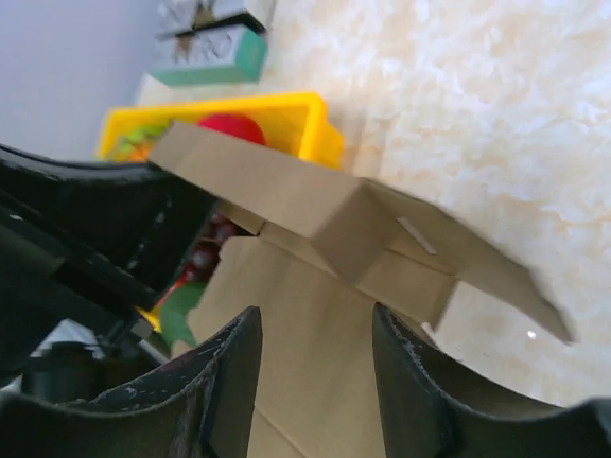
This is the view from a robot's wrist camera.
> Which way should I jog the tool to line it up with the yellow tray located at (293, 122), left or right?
left
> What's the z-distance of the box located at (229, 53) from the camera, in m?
0.464 m
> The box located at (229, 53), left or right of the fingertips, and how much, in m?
0.105 m left
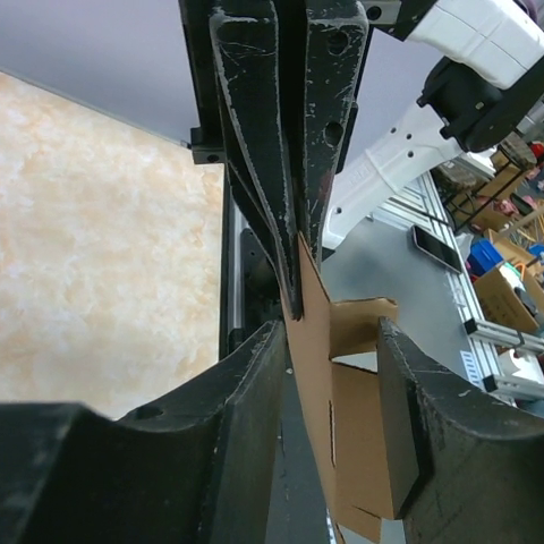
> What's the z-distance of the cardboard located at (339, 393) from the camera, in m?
0.150 m
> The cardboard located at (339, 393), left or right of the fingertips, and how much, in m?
0.004 m right
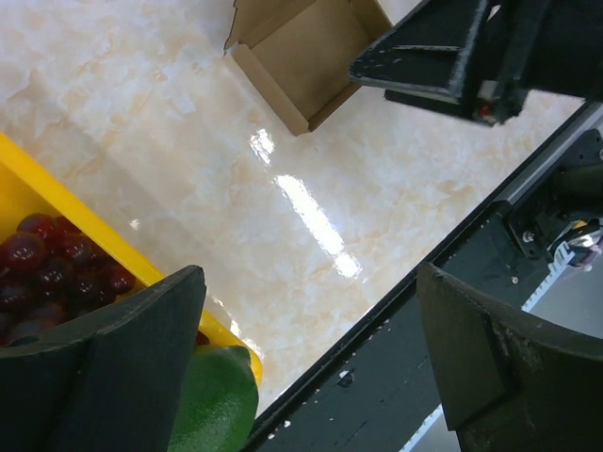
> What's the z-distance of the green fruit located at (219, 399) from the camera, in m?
0.195 m
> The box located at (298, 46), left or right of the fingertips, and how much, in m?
0.011 m left
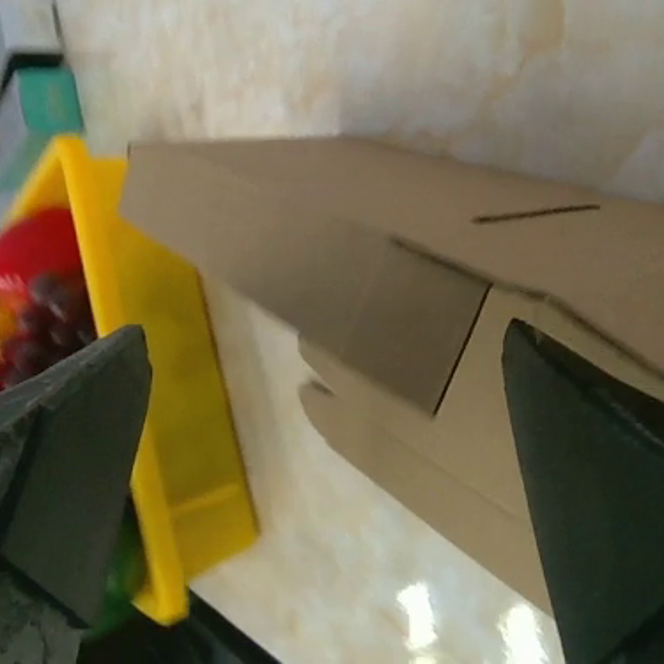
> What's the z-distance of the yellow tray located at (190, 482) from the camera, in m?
0.351 m
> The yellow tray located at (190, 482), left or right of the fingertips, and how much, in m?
0.075 m left
